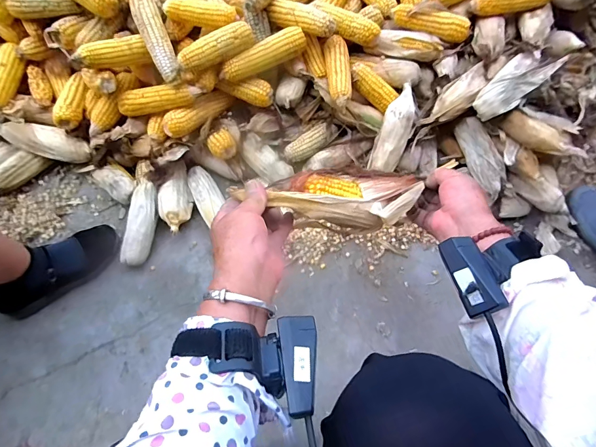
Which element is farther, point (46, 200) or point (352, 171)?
point (46, 200)

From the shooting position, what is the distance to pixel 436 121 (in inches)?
29.92

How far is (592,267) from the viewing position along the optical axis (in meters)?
0.78

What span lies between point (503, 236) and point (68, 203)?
861 mm

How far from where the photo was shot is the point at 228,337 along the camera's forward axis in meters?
0.25

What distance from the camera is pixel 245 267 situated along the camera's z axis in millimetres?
294

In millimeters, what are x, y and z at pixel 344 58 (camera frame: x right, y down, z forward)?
(95, -336, 747)

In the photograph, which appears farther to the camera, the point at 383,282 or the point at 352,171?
the point at 383,282

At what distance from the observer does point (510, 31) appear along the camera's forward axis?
0.78m

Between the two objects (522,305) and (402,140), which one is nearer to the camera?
(522,305)

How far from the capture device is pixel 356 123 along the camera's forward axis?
0.78 metres

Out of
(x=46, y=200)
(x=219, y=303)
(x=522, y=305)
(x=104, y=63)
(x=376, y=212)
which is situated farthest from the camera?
(x=46, y=200)

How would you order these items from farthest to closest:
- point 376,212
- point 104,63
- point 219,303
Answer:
point 104,63 → point 376,212 → point 219,303

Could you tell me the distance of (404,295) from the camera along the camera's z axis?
0.75 metres

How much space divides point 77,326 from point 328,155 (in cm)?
60.9

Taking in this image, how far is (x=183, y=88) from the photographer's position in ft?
2.40

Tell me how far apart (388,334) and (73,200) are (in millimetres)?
746

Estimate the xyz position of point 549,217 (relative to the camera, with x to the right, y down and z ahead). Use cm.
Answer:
(56.5, -1.4, 82.7)

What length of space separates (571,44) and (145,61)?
34.85 inches

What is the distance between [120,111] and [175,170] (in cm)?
16.7

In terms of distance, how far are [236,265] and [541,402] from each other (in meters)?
0.24

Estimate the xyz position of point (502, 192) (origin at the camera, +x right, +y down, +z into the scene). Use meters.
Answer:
(0.434, -0.066, 0.781)

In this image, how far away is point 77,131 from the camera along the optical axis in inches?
31.05
